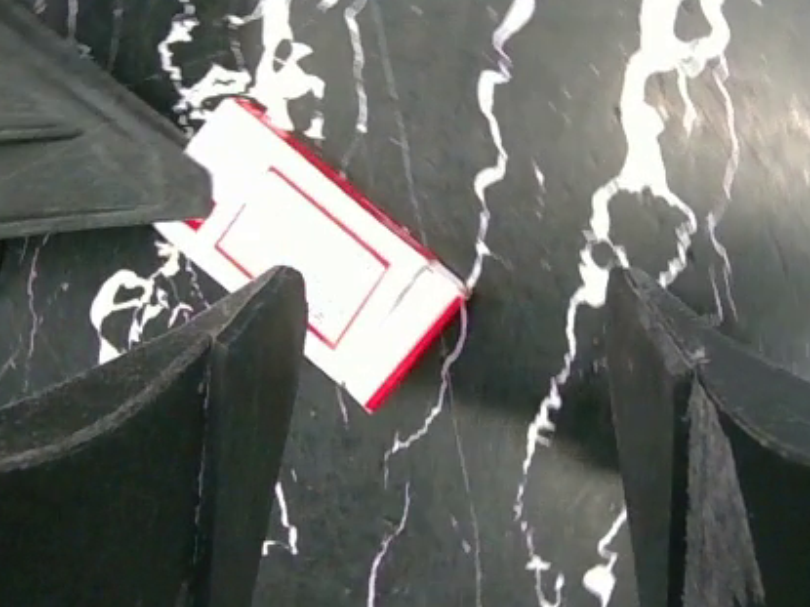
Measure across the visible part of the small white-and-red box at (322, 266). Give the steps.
Real size ≈ 7.9 cm
Opposite edges: (187, 151), (421, 350)
Size in pixels = √((421 − 187)² + (350 − 151)²) = 307 px
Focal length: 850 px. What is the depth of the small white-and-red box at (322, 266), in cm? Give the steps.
Distance = focal length × real size / size in pixels = 850 × 7.9 / 307 = 21.9 cm
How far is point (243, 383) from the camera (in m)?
0.108
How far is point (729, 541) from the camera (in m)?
0.070
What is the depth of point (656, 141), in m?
0.197
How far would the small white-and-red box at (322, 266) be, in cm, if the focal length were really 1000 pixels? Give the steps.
Distance = focal length × real size / size in pixels = 1000 × 7.9 / 307 = 25.7 cm
